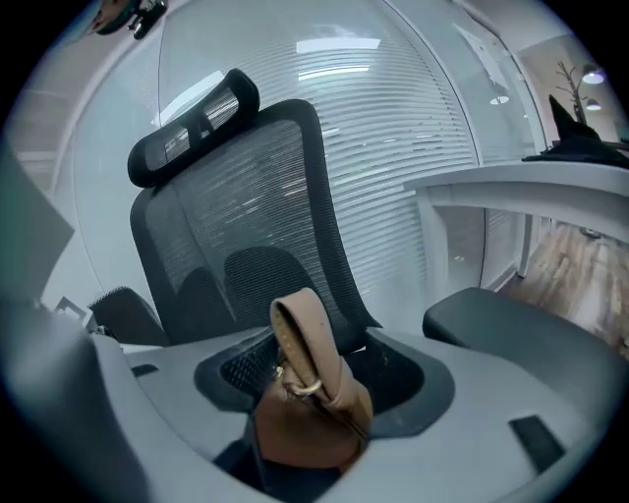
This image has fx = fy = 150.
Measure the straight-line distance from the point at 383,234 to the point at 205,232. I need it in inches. 17.5in.
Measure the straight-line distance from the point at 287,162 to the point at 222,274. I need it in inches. 9.4in.
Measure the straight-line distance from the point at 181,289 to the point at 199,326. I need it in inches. 3.4in.
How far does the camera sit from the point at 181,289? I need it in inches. 9.8in.
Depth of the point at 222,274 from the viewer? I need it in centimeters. 24.4cm.
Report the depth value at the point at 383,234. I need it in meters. 0.413m.
